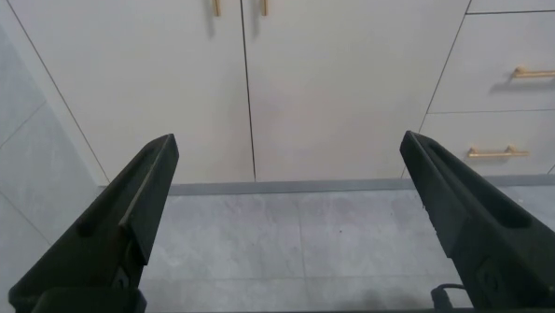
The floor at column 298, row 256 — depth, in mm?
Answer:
That's 821 millimeters.
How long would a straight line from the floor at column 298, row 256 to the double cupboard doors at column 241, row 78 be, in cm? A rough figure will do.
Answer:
Looks like 49 centimeters.
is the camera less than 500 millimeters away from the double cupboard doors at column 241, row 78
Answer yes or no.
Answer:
No.
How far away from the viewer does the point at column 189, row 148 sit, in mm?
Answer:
761 millimeters from the camera.
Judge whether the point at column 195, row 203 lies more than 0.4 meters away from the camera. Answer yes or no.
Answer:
Yes.
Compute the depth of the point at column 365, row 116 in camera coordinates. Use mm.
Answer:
It's about 708 millimeters away.
